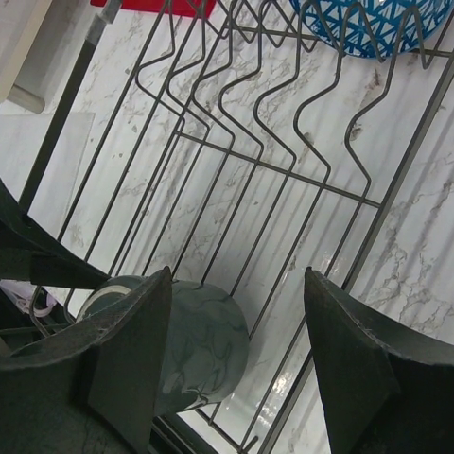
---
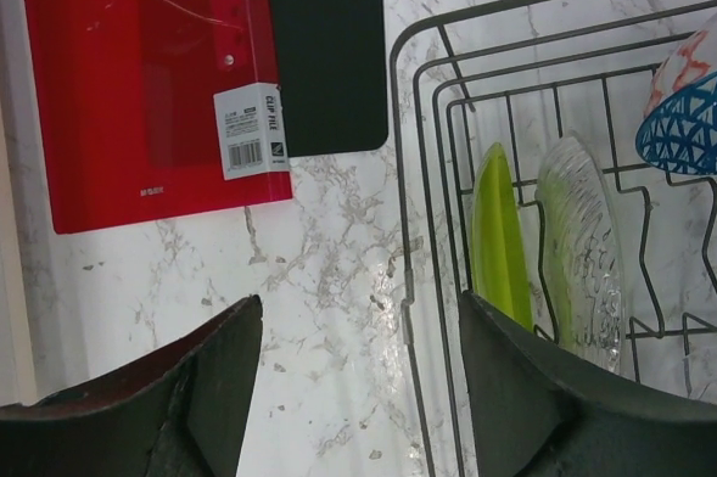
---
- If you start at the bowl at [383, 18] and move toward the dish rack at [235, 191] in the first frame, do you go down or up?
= down
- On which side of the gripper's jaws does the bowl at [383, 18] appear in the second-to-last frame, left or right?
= right
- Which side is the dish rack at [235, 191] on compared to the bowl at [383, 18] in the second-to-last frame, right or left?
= left
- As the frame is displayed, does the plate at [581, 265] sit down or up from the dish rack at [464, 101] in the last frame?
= down
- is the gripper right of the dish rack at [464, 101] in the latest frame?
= no
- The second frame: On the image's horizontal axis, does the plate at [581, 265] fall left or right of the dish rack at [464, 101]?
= right
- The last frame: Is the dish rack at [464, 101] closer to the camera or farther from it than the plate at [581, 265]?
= farther
